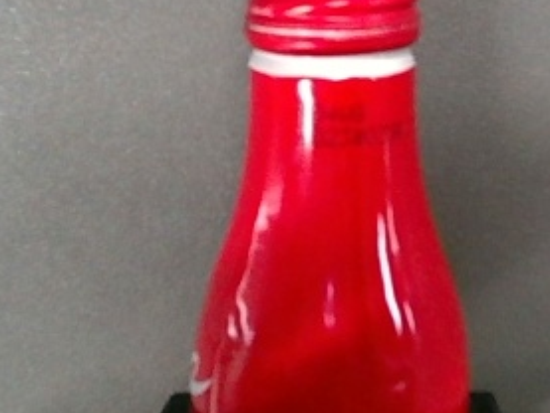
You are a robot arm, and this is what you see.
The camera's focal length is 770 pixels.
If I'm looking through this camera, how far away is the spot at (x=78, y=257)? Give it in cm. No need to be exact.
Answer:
17 centimeters
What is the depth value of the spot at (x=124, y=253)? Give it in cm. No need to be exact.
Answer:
17 centimeters
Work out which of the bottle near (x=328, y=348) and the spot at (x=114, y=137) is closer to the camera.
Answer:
The bottle near (x=328, y=348)
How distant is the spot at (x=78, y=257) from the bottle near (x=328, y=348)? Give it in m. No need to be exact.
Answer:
0.07 meters
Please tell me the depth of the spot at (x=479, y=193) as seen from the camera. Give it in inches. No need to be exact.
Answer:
6 inches
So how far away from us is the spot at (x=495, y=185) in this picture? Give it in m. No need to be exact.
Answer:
0.15 meters
